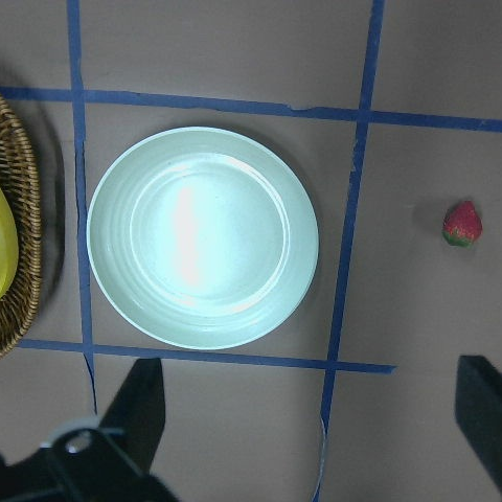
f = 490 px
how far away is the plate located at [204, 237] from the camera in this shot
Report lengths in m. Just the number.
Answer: 0.432
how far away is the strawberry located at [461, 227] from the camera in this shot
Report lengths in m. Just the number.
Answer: 0.406
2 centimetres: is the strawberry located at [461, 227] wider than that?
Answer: Yes
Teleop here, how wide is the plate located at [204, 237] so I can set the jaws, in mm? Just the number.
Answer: 196
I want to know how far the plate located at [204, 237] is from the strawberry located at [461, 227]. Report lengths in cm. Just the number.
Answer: 21.9
